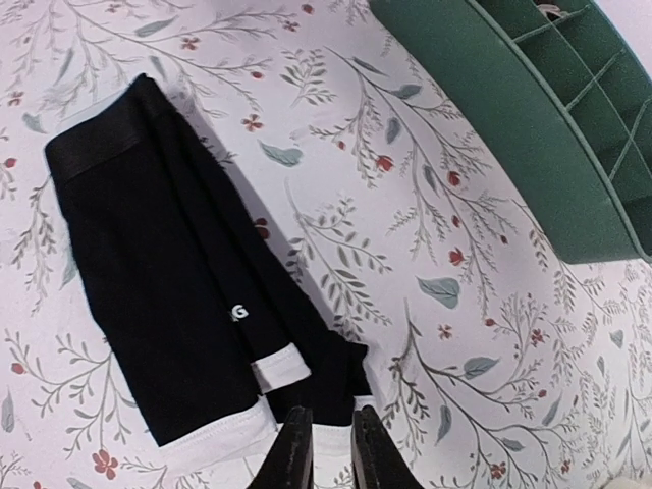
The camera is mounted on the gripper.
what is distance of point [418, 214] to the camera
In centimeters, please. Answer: Approx. 21.8 centimeters.
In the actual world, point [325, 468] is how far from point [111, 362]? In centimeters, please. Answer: Approx. 13.7 centimeters.
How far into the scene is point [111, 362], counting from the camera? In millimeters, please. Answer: Approx. 159 millimeters.
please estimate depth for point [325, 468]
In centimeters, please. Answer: Approx. 17.5 centimeters.
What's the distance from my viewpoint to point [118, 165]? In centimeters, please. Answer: Approx. 15.3 centimeters.
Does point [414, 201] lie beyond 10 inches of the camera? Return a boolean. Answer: False
